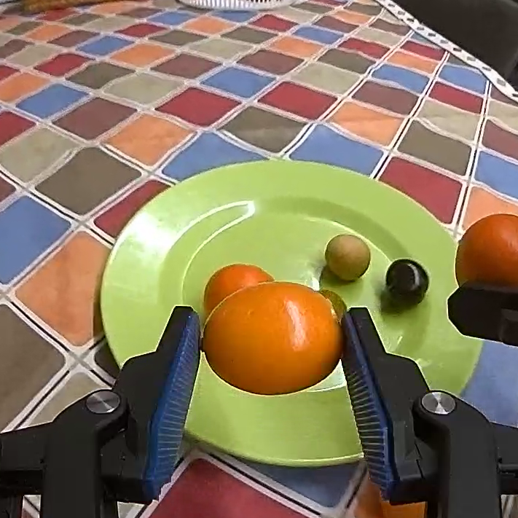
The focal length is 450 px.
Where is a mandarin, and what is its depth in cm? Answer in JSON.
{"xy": [271, 339], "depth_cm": 10.4}
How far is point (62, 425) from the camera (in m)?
0.068
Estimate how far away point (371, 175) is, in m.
0.366
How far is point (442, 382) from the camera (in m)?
0.202
